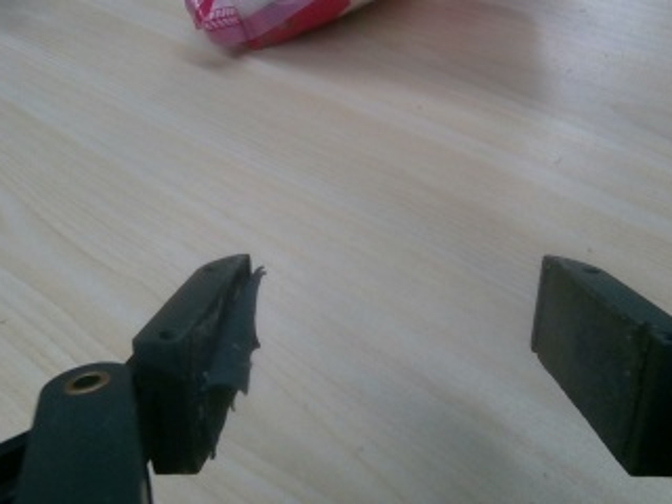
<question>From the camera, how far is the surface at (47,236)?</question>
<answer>0.181m</answer>
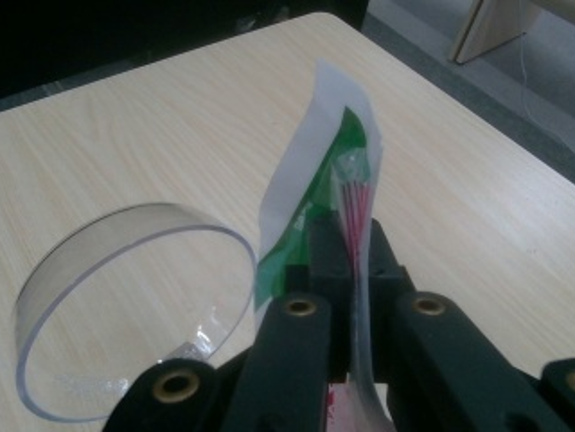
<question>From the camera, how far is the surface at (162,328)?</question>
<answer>0.274m</answer>
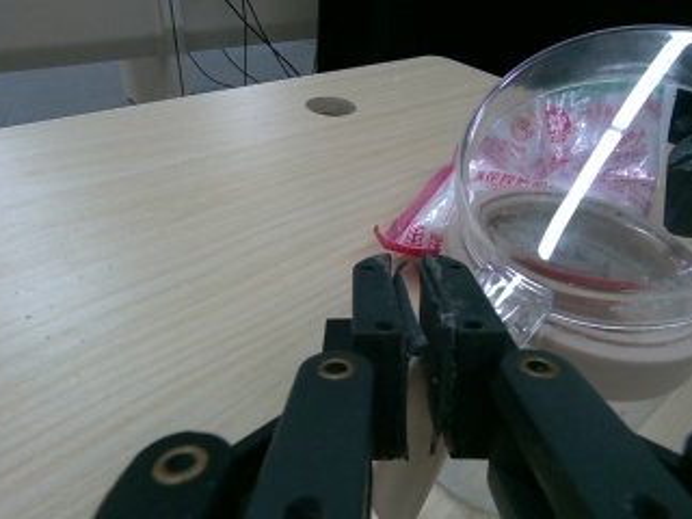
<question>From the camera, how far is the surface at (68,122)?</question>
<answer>0.383m</answer>
